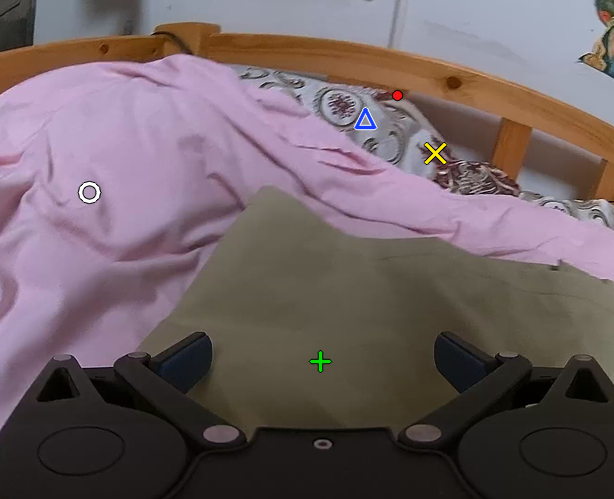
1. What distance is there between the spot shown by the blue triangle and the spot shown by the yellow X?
Best guess: 10.0 cm.
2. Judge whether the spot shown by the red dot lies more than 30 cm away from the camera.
Yes.
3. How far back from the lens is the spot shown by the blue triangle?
I'd say 40.0 cm.
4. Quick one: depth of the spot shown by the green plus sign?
18.7 cm.
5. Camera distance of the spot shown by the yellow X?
It's about 41.1 cm away.
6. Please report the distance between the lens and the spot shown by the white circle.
17.5 cm.
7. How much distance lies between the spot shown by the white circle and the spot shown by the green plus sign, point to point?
I'd say 16.9 cm.
